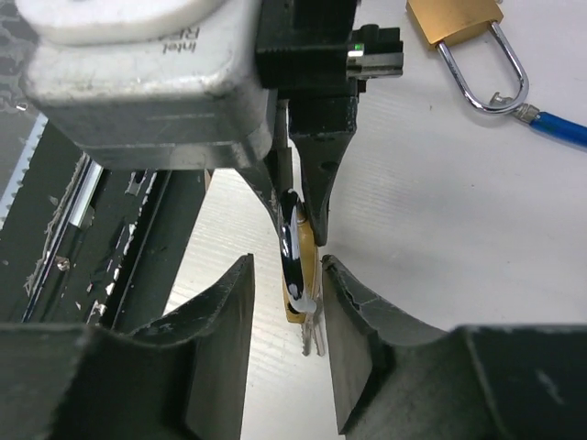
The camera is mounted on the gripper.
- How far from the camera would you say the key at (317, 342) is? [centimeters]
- 25.4 centimeters.
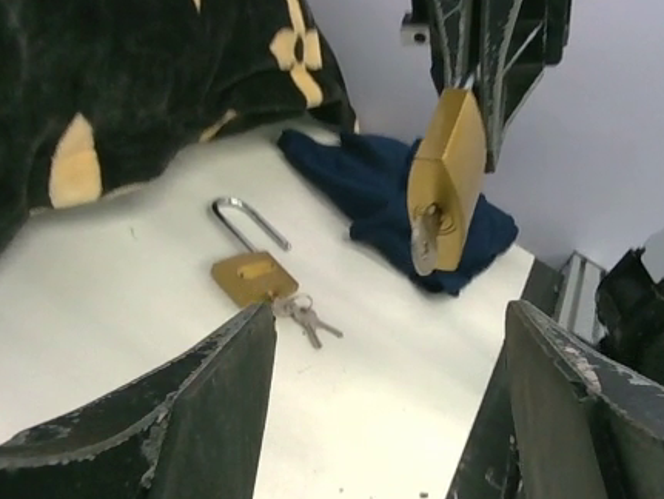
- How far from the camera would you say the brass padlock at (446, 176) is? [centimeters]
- 17.6 centimeters.
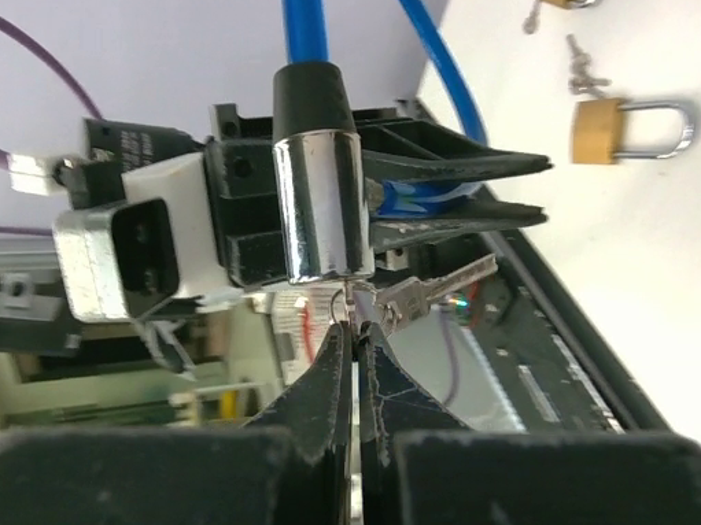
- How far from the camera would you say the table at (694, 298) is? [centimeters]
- 40.5 centimeters.
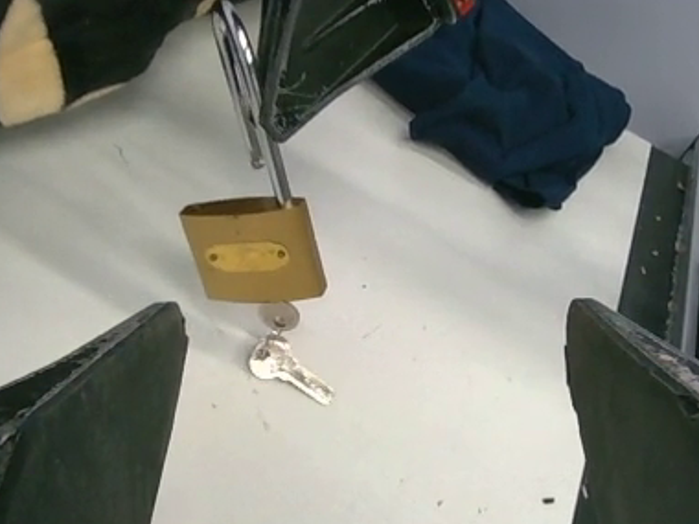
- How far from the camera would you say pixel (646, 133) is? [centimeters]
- 72.3 centimeters.
